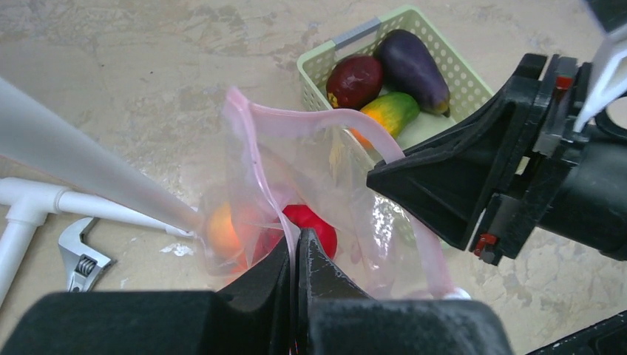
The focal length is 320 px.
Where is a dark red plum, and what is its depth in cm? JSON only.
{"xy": [356, 80], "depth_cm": 42.4}
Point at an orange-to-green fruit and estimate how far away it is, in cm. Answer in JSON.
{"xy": [388, 113], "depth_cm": 42.5}
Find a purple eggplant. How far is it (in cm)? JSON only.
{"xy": [412, 66], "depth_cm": 44.2}
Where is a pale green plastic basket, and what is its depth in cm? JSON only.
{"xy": [458, 61], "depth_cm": 43.9}
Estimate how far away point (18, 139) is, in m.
0.115
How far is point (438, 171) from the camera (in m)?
0.186
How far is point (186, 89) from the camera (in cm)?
46.3
